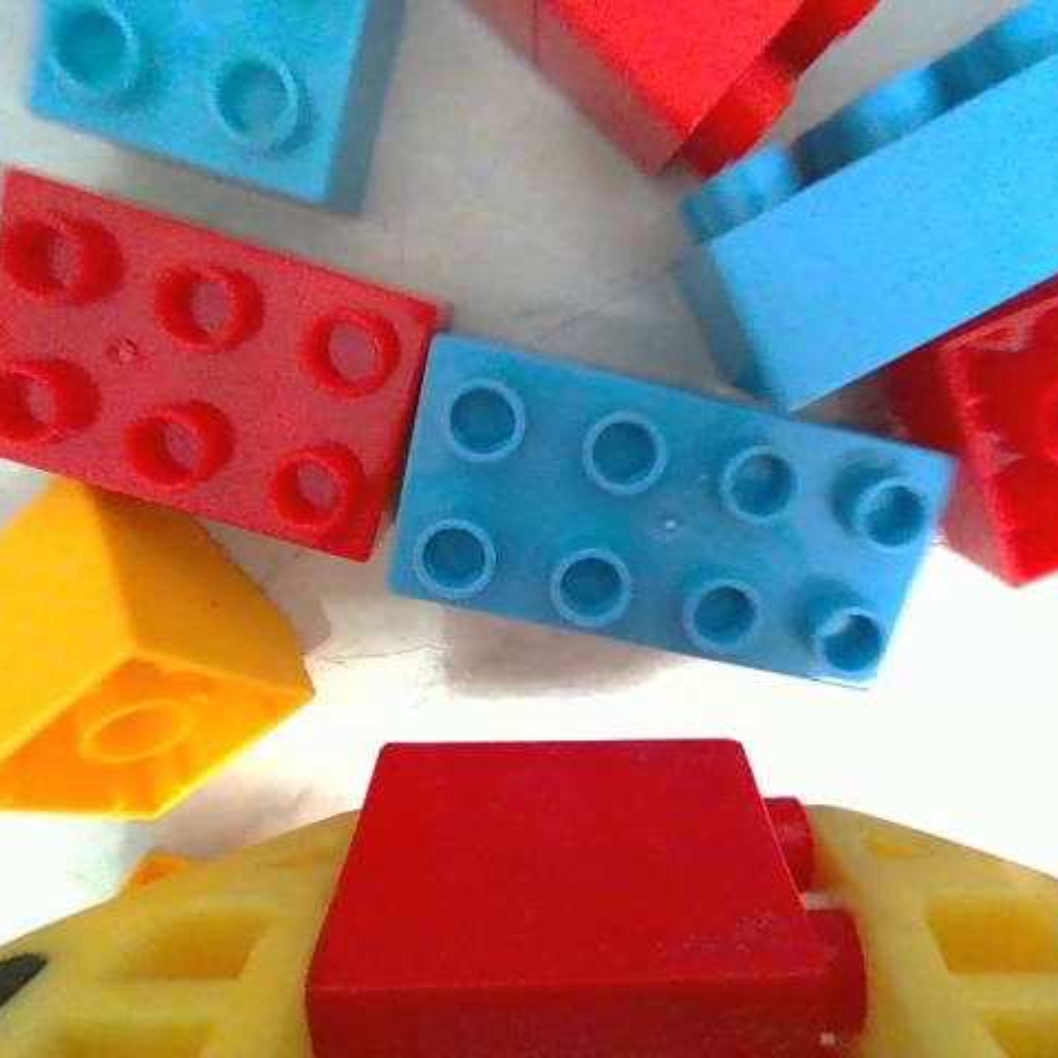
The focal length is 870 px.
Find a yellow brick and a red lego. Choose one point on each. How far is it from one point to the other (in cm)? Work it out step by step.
Yellow brick: at (102, 660), depth: about 9.2 cm
Red lego: at (190, 369), depth: about 9.7 cm
Offset across the image: about 3.3 cm
Depth offset = 9.7 - 9.2 = 0.5 cm
Straight-line distance = sqrt(offset across the image^2 + depth offset^2) = sqrt(3.3^2 + 0.5^2) = 3.3 cm
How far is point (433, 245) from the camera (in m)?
0.112
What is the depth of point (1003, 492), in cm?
10.3
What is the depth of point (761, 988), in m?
0.062
